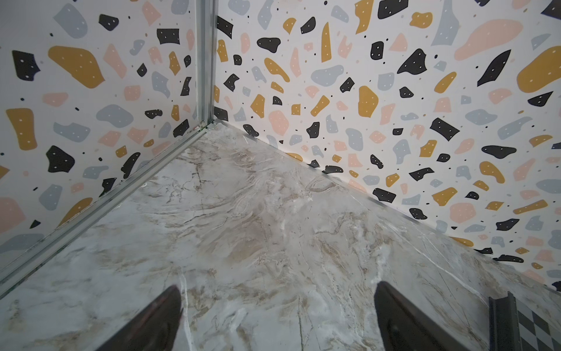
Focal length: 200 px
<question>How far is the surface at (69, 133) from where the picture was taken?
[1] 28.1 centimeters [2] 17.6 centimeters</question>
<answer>1</answer>
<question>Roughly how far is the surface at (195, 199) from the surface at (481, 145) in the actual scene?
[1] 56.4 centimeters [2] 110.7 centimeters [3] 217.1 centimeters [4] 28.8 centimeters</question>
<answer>1</answer>
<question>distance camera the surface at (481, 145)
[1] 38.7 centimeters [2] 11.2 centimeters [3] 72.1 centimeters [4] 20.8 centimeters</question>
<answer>1</answer>
